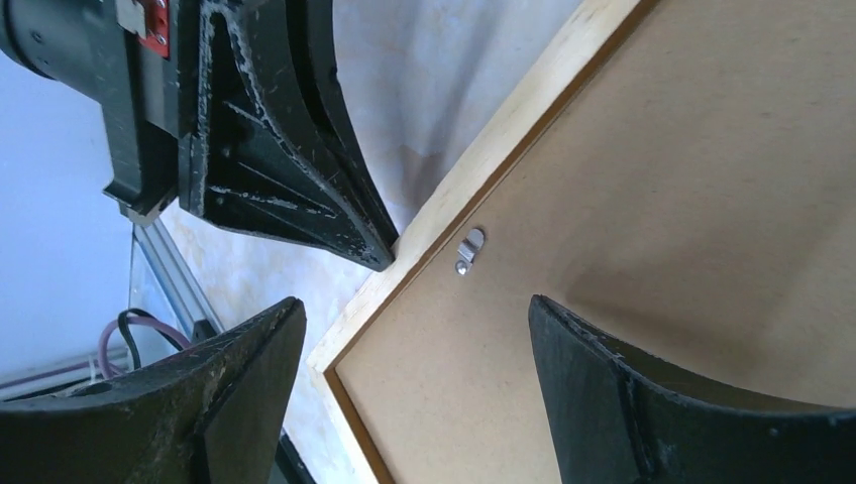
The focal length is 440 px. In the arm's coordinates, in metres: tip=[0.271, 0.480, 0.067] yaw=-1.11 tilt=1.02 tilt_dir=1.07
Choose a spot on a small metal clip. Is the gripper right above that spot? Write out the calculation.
Small metal clip: pixel (469, 249)
Going straight down, the gripper lands at: (482, 289)
Gap right in the image ≈ -0.005 m
Gap up in the image ≈ 0.016 m
Image right, in the arm's axes = (cos(yaw), sin(yaw)) = (cos(-1.11), sin(-1.11)) = (0.445, -0.896)
Image up, in the arm's axes = (-sin(yaw), cos(yaw)) = (0.896, 0.445)
Move = gap right × image right + gap up × image up = -0.005 × (0.445, -0.896) + 0.016 × (0.896, 0.445) = (0.012, 0.012) m
Target = tip + move = (0.271, 0.480) + (0.012, 0.012) = (0.283, 0.492) m
Length of the move = √(0.012² + 0.012²) = 0.017 m
Lined up (within 0.02 m)? 0.017 < 0.02, so yes
